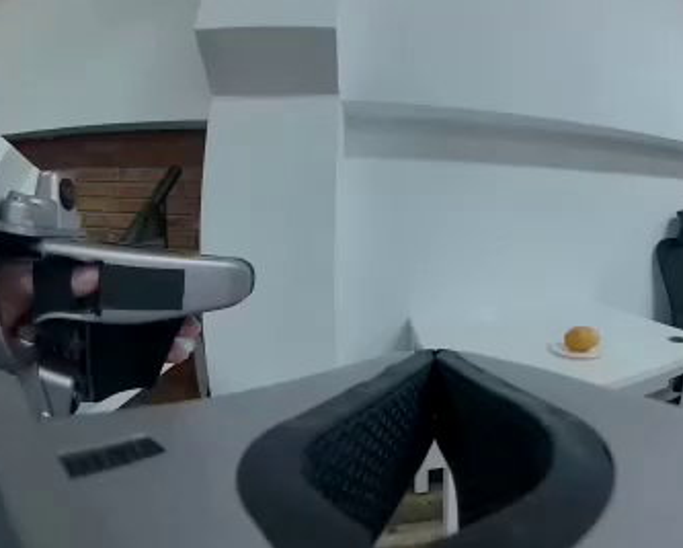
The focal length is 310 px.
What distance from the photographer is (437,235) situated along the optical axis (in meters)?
1.06

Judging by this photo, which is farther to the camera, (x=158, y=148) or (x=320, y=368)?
(x=158, y=148)

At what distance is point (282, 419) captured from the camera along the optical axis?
8.2 cm

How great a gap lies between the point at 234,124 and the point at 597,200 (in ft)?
4.59

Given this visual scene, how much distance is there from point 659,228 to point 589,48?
0.94m

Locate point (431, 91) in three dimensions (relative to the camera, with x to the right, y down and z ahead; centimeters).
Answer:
(25.7, -56.7, 82.7)

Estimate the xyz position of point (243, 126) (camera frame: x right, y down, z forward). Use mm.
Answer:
(-313, -418, 881)

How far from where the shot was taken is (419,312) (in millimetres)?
1112

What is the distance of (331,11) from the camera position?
0.66 meters

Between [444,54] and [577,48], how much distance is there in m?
0.57

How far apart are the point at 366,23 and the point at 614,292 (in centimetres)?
148.6

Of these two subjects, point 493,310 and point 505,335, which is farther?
point 493,310

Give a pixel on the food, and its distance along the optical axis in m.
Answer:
[581,341], 0.640 m

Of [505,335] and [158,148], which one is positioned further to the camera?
[158,148]

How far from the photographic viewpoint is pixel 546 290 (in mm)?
1055

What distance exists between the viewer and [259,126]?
0.88m

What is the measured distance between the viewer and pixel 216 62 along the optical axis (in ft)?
2.60

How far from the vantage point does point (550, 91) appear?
0.78m
